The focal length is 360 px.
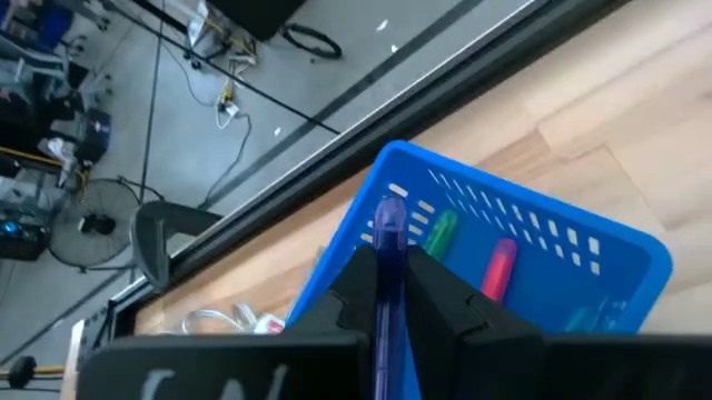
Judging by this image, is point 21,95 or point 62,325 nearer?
point 62,325

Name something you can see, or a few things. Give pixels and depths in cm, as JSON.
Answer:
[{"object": "green marker", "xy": [438, 232], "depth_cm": 19.2}, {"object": "pink marker", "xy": [500, 270], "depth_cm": 16.8}, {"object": "purple marker", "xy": [391, 227], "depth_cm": 10.0}, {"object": "blue basket", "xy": [623, 261], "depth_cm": 11.5}]

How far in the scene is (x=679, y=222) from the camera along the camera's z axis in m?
0.14

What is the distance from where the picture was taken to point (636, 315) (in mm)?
98

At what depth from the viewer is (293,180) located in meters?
0.27

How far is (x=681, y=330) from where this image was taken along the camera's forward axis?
0.13 meters

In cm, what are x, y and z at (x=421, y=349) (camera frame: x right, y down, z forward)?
(1.4, 3.3, 8.2)

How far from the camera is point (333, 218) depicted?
25.4 centimetres

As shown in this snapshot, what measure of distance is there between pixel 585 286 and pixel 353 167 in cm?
15.3

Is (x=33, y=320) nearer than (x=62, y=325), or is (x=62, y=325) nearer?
(x=62, y=325)

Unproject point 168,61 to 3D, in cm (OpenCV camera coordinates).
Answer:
(-173.0, -128.8, 325.0)

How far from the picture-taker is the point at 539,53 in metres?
0.20

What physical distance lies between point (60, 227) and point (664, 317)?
3.08 meters

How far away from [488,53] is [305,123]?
5.310 feet

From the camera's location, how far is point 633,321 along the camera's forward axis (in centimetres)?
9.8

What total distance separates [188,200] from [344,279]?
7.951 ft

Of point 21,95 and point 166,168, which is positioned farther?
point 21,95

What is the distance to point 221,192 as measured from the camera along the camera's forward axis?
2045mm
